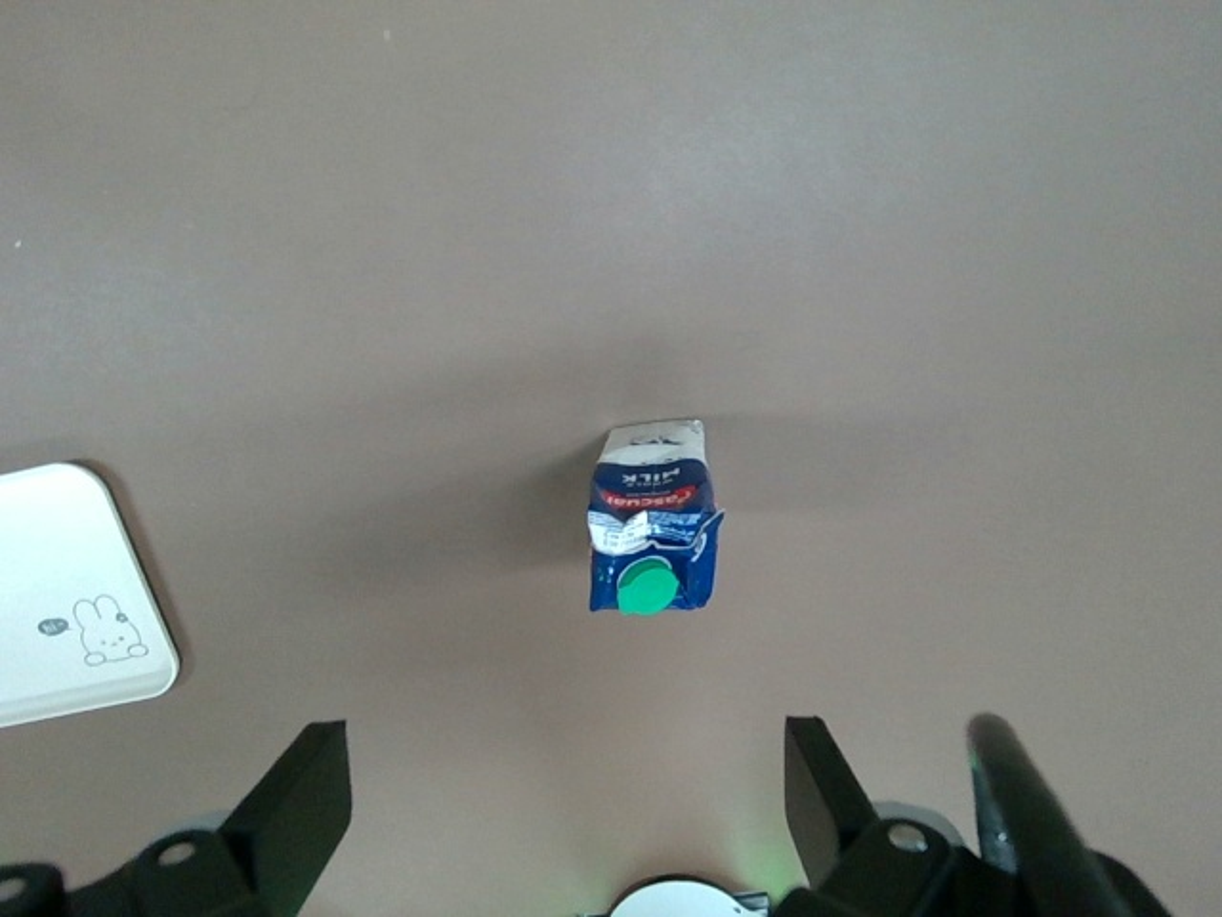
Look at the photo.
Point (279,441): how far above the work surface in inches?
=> 0.0 inches.
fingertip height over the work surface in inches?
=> 16.6 inches.
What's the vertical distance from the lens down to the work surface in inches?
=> 22.1 inches.
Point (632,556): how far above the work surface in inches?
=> 7.5 inches.
